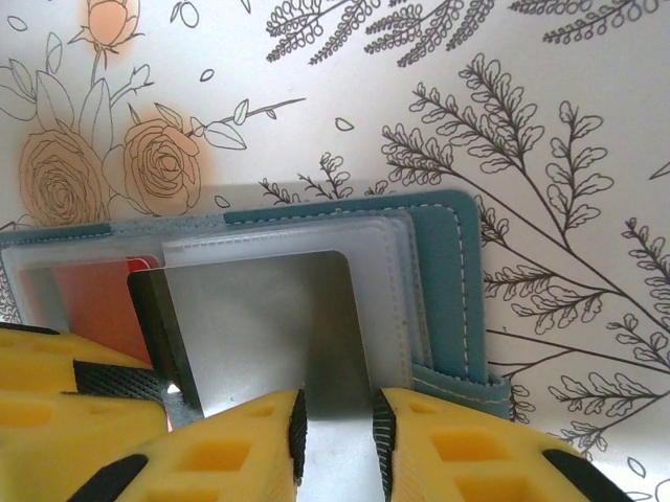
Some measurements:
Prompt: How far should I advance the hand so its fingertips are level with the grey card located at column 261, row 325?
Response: The grey card located at column 261, row 325 is 0.007 metres ahead.

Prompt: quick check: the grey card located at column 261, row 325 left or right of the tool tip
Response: I'm going with left.

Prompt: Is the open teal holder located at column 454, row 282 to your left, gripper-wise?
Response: No

